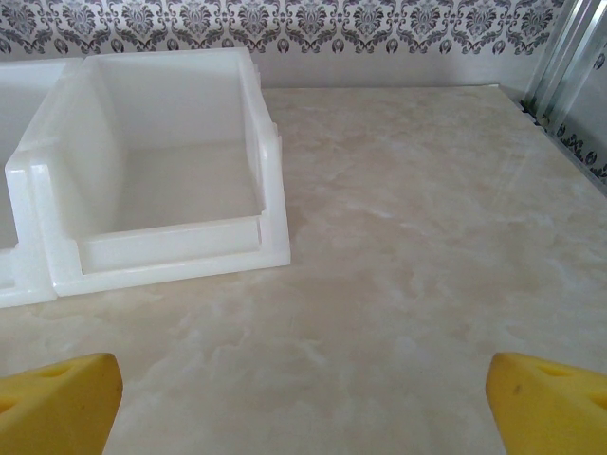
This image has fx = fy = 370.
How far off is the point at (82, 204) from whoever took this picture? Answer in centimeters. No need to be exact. 21 cm.
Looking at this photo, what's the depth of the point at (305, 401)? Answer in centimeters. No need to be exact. 18 cm.
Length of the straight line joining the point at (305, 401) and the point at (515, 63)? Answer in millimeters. 444 mm.
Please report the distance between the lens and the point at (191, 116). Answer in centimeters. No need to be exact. 31 cm.
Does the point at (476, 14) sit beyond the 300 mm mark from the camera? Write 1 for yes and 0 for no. 1
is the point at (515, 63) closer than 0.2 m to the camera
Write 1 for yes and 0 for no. 0
